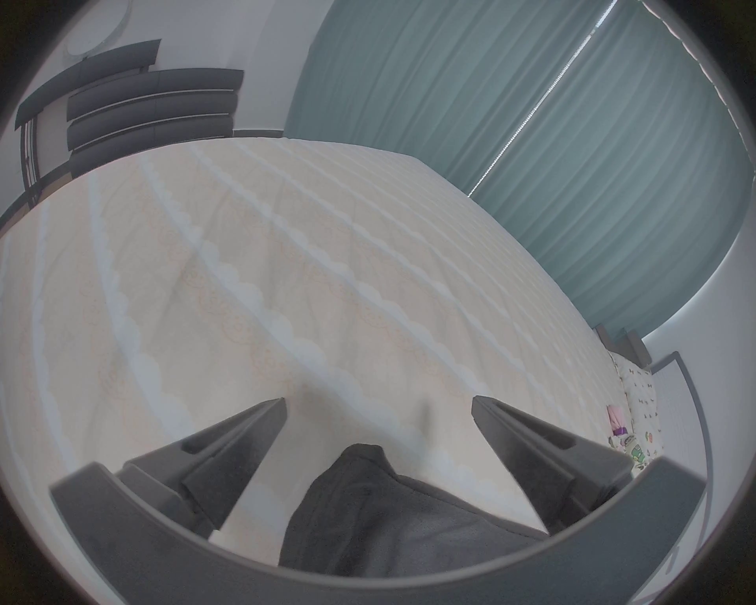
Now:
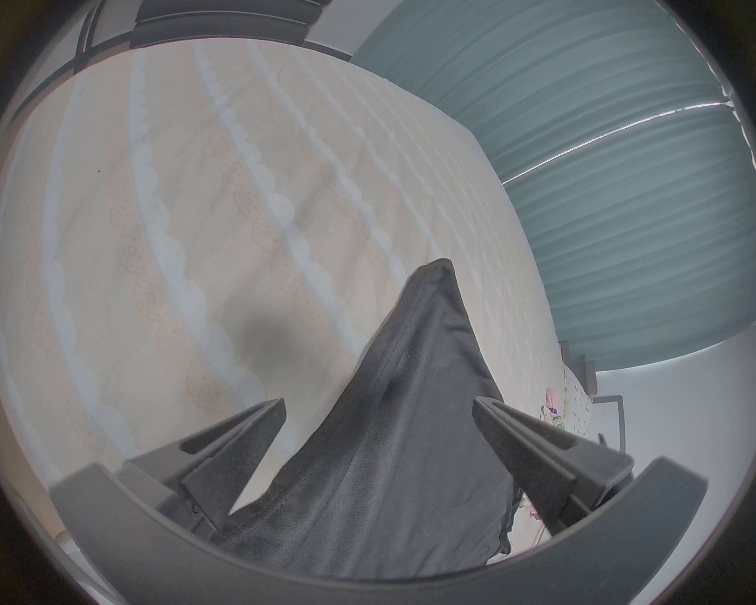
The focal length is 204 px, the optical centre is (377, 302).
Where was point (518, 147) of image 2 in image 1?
[469, 151]
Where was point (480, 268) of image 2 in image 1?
[475, 349]
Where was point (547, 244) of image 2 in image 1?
[541, 236]
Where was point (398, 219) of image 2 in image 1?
[252, 387]
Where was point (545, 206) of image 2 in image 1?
[521, 198]
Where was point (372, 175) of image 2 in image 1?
[197, 314]
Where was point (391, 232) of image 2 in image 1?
hidden
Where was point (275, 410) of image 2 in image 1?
on the gripper
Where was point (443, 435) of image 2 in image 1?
out of view
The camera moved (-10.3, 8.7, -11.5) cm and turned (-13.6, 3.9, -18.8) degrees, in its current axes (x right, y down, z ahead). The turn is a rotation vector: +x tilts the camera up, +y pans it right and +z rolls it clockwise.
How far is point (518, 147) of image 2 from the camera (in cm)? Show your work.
In image 1: (469, 151)
Lens distortion: too large to triangulate
Depth: about 91.2 cm
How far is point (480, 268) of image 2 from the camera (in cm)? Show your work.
In image 1: (475, 349)
Lens distortion: too large to triangulate
Depth: about 32.8 cm
